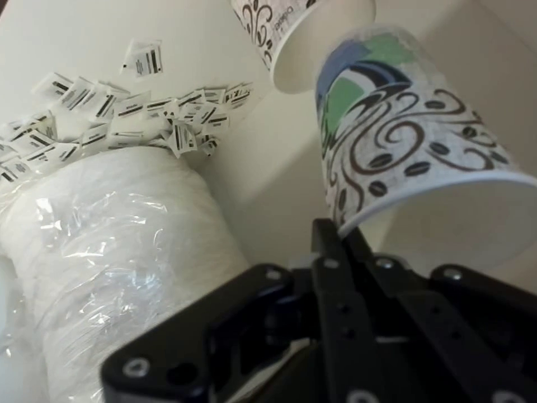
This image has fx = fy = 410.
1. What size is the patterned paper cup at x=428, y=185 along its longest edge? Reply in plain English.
Roughly 123mm.
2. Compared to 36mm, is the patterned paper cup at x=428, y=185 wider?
yes
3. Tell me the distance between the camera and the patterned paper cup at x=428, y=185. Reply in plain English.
It's about 132mm away.
